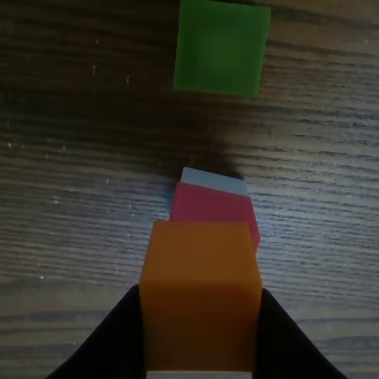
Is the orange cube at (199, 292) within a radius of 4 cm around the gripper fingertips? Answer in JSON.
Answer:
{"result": true}
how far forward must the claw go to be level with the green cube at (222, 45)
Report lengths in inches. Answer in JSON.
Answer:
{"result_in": 1.7}
